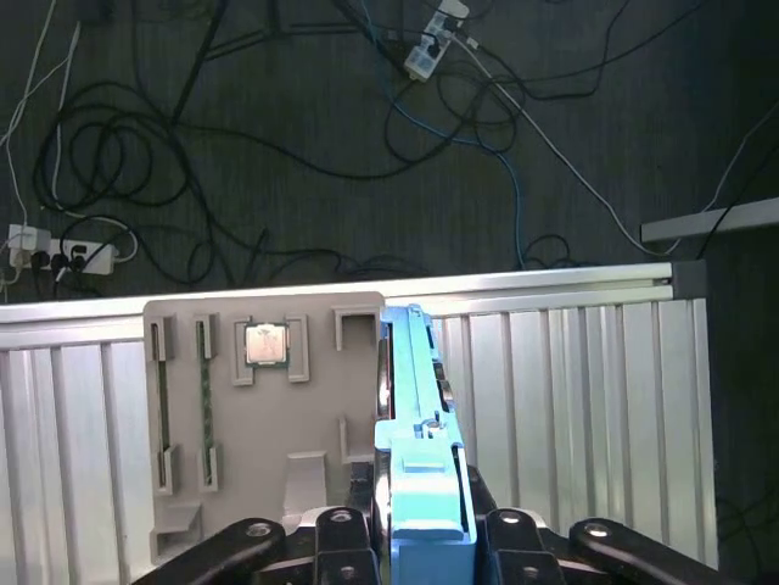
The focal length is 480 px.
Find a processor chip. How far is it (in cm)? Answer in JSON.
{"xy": [265, 338], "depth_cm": 41.1}
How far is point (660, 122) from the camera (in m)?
1.38
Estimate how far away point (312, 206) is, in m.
1.25
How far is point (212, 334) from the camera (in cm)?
40.2
